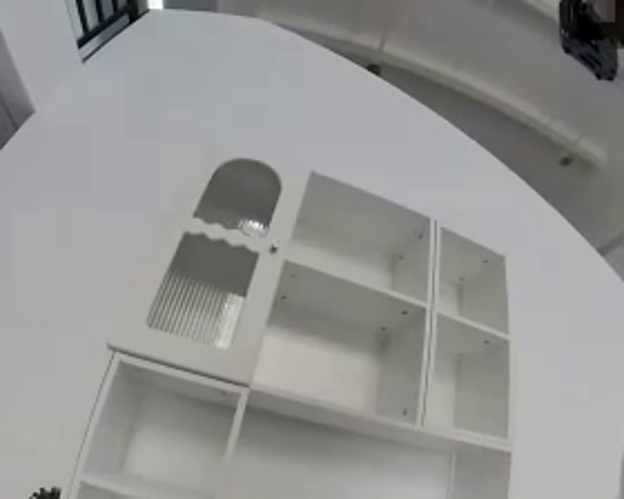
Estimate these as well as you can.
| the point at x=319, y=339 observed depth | 38.0 inches. |
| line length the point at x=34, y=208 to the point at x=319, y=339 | 46.3 inches. |
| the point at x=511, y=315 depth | 36.3 inches. |
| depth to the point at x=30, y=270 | 37.6 inches. |
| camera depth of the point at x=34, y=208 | 43.4 inches. |
